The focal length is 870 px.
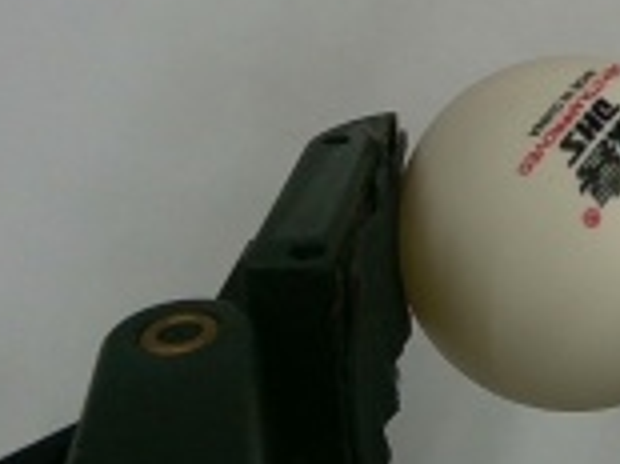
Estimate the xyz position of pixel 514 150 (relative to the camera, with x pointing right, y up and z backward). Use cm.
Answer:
(1.8, 0.7, -7.6)

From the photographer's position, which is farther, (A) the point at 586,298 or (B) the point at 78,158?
(B) the point at 78,158

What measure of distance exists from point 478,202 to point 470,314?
10 mm

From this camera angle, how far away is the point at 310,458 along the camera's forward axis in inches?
2.99

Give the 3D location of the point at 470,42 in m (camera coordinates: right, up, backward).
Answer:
(0.043, 0.051, -0.227)

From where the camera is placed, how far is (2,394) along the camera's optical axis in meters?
0.217

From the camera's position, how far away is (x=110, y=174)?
9.02 inches

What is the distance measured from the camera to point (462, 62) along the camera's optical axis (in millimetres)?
225

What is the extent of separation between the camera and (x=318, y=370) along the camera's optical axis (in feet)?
0.242

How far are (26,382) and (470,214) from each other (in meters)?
0.163

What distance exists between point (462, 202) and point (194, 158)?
0.511 ft

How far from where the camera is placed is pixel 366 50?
230 millimetres

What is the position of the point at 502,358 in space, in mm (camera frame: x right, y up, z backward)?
(17, -11, -78)

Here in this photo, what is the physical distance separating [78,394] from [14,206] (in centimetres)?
5.0

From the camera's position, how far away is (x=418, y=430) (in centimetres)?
20.2

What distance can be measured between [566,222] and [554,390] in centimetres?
1.6

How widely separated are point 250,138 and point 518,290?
159 millimetres

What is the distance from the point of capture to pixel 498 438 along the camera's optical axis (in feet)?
0.652

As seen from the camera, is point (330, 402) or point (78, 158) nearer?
point (330, 402)

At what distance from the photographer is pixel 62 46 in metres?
0.241
